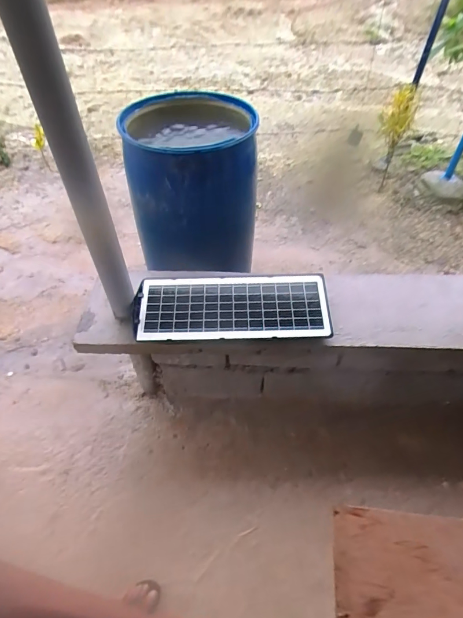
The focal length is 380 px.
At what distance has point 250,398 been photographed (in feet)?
5.15

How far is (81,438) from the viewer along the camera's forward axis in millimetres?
1469

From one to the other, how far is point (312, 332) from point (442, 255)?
172.1 centimetres

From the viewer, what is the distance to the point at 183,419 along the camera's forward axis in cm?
152.8

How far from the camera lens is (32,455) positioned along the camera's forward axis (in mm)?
1438

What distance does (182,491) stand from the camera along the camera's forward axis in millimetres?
1346

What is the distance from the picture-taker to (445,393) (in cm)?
154.2

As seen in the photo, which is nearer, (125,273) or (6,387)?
(125,273)

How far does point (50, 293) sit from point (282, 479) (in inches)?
60.58

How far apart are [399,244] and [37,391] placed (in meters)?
2.25

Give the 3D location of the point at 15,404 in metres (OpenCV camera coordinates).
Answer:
(-0.903, 0.400, 1.577)

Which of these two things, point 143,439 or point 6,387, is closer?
point 143,439

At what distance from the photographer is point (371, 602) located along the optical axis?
1.113 feet

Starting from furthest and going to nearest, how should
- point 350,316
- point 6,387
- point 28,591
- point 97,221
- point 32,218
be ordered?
point 32,218 → point 6,387 → point 350,316 → point 97,221 → point 28,591

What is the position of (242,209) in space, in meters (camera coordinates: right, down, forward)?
(0.046, -0.399, 1.519)

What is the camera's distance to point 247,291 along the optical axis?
4.140 feet

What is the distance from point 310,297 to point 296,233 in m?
1.35

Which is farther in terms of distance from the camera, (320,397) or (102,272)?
(320,397)

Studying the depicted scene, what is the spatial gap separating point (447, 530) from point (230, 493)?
3.514 feet

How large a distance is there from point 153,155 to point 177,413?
3.257 ft

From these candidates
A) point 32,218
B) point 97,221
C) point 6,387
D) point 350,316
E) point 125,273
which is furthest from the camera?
point 32,218

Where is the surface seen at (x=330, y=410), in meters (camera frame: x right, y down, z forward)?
(0.384, 0.397, 1.466)

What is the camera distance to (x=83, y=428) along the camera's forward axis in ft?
4.88
